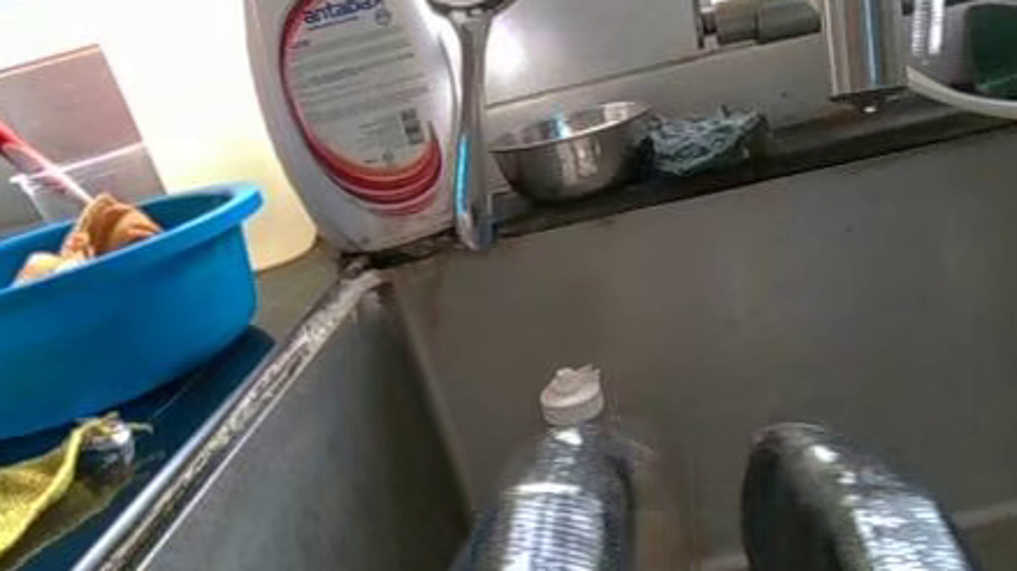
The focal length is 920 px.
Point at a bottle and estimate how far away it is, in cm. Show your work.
Pixel: (354, 84)
Endpoints: (252, 67), (428, 16)
Span in the image = √((428 - 252)² + (67 - 16)²) = 183 px
Physical span ≈ 8.7 cm
Depth = focal length × physical span / span in the image = 920 × 8.7 / 183 = 43.7 cm
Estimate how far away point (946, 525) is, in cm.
7.0
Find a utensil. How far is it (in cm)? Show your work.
Pixel: (565, 156)
Endpoints: (502, 170), (641, 141)
Span in the image = √((641 - 502)² + (170 - 141)²) = 142 px
Physical span ≈ 7.1 cm
Depth = focal length × physical span / span in the image = 920 × 7.1 / 142 = 46.0 cm
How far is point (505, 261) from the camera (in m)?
0.469
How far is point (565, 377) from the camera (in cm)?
42.9
